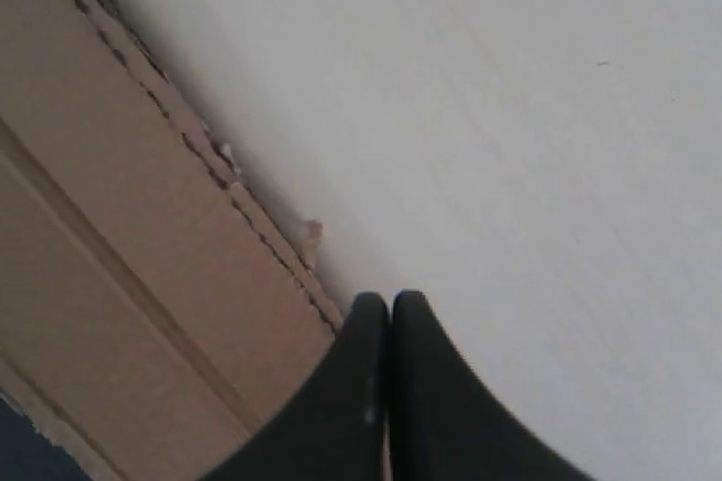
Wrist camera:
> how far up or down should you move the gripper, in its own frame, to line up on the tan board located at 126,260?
down by 48 millimeters
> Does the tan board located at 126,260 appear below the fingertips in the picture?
no
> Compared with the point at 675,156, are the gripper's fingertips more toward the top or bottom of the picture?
bottom
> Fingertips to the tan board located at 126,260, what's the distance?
164 millimeters
